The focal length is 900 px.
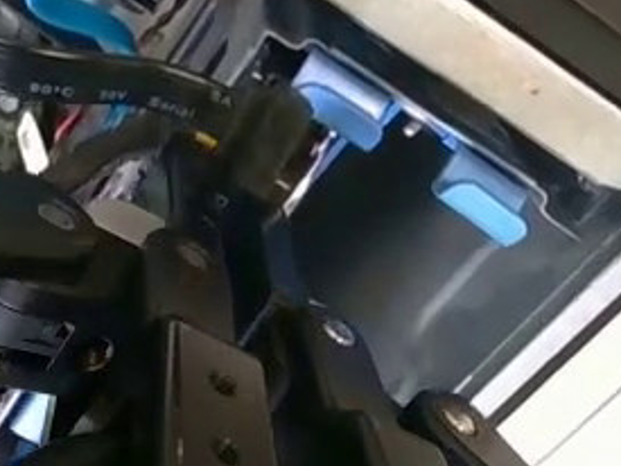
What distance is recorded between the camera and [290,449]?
4.51 inches

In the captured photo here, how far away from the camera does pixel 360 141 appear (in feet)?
0.498

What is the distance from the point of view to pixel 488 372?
0.170 metres

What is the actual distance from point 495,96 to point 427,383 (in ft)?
0.240

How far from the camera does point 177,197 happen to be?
0.142 m

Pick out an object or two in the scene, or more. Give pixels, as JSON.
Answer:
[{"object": "black disk wire", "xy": [53, 78]}]

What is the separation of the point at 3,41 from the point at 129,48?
7.0cm

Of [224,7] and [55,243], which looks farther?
[224,7]

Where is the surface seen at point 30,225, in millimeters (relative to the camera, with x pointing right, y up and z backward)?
(-34, 1, -105)

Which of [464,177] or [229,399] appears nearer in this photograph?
[229,399]

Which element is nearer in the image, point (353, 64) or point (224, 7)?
point (353, 64)

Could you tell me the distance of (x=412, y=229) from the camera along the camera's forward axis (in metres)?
0.226

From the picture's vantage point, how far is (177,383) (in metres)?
0.089

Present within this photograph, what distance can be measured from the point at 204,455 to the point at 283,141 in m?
0.054

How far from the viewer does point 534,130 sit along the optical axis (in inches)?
5.57

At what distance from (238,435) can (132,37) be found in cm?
11.7

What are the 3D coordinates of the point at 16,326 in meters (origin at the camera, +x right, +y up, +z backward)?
(-0.035, -0.011, -0.103)

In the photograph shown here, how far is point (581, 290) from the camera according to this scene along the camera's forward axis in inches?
6.27
